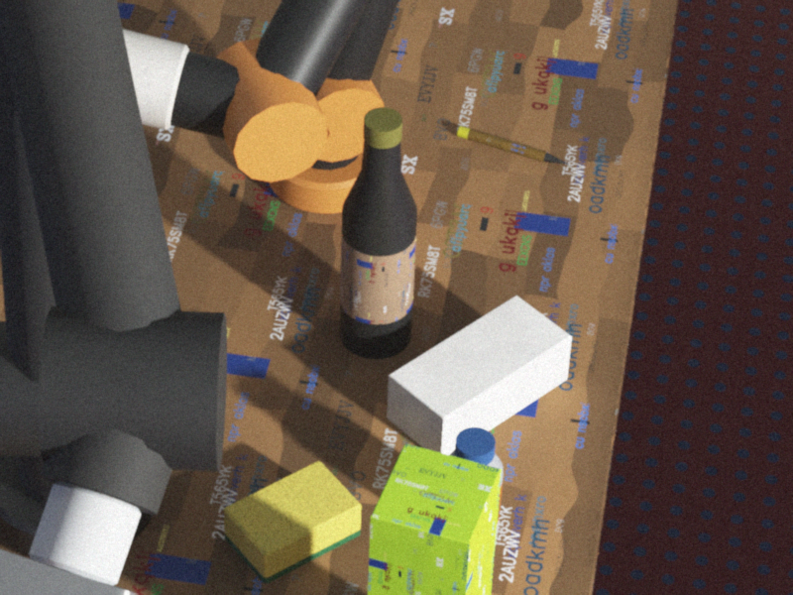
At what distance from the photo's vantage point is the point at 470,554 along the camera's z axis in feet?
5.621

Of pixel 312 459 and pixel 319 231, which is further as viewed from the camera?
pixel 319 231

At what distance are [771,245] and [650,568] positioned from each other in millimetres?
589

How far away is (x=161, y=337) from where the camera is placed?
5.198 feet

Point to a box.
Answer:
(479, 376)

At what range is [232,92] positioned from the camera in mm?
2013

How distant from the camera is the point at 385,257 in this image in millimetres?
2046

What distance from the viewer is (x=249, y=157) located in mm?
2013

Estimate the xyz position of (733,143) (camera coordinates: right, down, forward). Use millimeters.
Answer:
(457, -209, 3494)

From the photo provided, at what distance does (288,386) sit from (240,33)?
47.1 cm

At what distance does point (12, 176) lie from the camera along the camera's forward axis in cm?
176.3

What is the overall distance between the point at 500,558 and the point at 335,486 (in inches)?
5.42

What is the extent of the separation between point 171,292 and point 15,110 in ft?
0.658

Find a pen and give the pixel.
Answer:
(508, 145)

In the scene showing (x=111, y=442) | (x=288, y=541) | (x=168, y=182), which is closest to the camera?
(x=111, y=442)

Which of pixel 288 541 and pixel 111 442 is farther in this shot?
pixel 288 541

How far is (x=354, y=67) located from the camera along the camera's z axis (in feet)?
7.129

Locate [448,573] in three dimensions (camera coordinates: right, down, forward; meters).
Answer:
(0.035, 0.185, 1.727)

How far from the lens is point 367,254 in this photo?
2.046 meters
